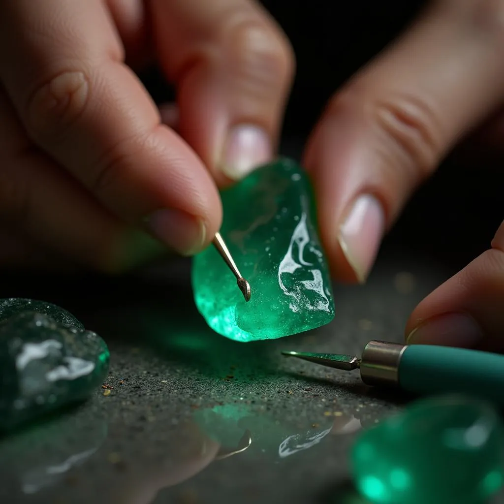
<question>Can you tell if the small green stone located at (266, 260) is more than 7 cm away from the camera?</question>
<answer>yes</answer>
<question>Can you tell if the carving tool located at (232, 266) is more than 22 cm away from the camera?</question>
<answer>no</answer>
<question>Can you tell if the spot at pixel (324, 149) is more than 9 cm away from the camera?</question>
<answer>yes</answer>
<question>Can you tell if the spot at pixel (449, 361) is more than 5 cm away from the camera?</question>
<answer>yes</answer>
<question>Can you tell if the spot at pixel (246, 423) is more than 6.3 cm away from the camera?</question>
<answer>yes</answer>
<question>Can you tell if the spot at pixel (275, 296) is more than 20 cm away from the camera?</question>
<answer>no</answer>
